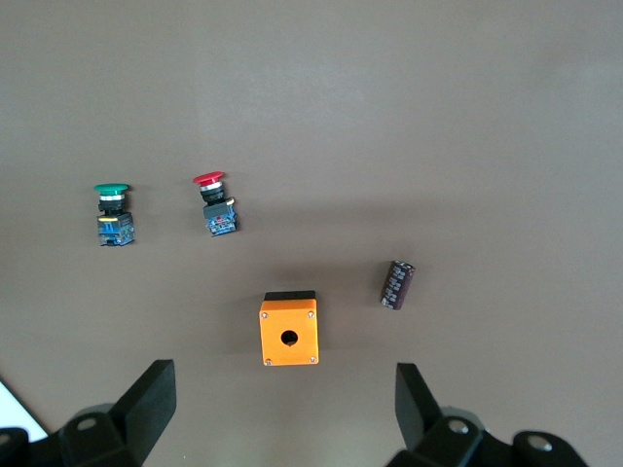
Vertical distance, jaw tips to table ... 13.9 in
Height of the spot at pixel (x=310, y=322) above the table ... 2.3 in
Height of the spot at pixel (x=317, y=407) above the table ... 0.0 in
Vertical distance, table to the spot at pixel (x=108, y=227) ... 1.4 in
